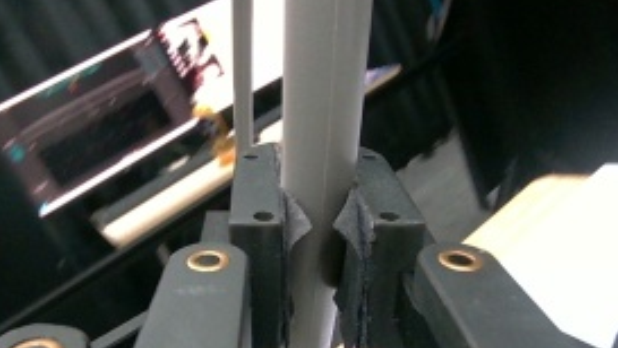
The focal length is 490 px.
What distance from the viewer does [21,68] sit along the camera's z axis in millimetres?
1799

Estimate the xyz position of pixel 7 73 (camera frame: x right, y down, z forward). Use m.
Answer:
(-1.131, -0.378, 1.784)

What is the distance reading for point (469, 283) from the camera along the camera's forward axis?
72mm

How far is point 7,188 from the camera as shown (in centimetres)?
153.5

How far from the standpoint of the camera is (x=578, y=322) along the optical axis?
17.75 inches

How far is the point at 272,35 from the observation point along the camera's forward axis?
1.792 metres

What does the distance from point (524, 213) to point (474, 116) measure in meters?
0.816

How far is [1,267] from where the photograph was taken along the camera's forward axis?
1.541 meters

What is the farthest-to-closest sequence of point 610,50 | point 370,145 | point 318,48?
point 370,145, point 610,50, point 318,48

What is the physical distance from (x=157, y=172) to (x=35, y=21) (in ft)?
2.522

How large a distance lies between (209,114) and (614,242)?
106.8 cm

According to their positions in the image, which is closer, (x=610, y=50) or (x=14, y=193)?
(x=610, y=50)

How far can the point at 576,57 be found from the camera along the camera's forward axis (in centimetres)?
125.8

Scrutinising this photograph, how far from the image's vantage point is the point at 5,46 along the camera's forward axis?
178.0cm

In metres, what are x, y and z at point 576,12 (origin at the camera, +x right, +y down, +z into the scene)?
(0.618, -0.374, 1.212)

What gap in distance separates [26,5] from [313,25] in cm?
210.5

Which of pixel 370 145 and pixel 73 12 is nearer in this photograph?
pixel 73 12

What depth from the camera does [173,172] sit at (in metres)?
1.616

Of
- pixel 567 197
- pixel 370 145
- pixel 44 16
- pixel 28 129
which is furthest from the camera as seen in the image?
pixel 370 145

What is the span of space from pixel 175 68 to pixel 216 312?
5.728 ft

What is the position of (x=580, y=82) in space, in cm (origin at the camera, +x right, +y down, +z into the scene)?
(66.7, -22.4, 127.7)

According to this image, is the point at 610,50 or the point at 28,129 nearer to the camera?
the point at 610,50

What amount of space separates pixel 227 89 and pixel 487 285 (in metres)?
1.770
